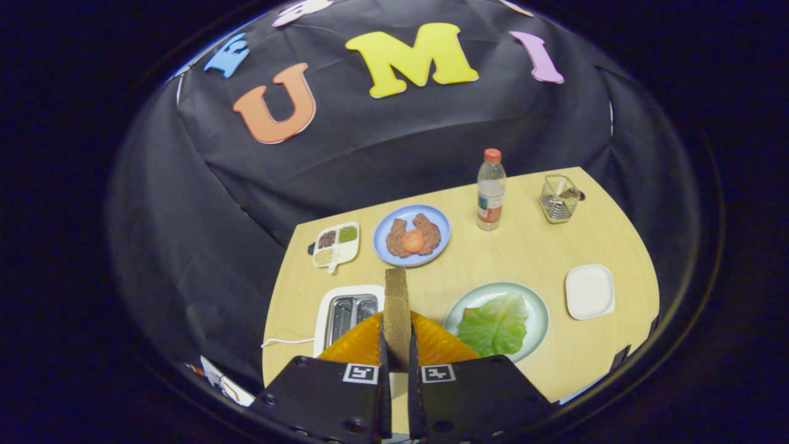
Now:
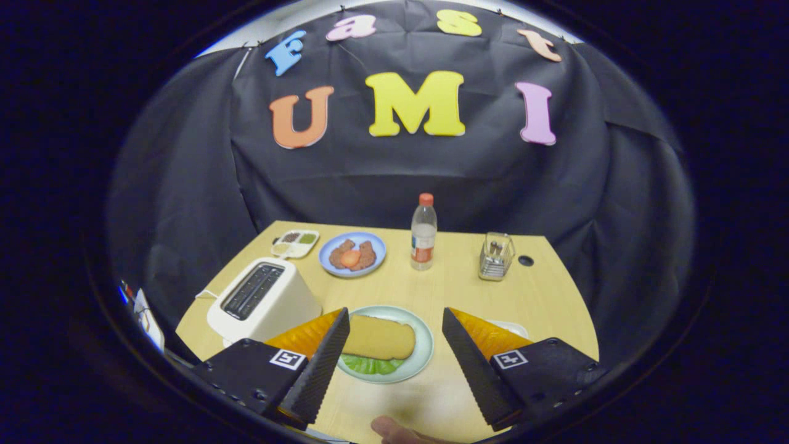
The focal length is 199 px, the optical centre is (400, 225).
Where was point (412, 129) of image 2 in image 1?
[420, 82]
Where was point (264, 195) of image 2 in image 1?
[271, 203]
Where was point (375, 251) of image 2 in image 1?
[434, 224]
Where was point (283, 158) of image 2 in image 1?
[276, 155]
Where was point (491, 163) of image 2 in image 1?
[511, 104]
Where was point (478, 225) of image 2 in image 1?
[516, 165]
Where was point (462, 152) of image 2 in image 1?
[482, 96]
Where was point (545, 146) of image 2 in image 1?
[556, 84]
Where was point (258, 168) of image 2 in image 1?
[251, 176]
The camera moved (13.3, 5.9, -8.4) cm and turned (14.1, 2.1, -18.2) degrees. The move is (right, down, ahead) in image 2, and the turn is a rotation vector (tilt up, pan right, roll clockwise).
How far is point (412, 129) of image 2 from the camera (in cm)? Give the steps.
In image 1: (420, 82)
Lens distortion: too large to triangulate
Depth: about 64.1 cm
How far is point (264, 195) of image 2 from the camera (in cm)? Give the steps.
In image 1: (271, 203)
Lens distortion: too large to triangulate
Depth: about 81.0 cm
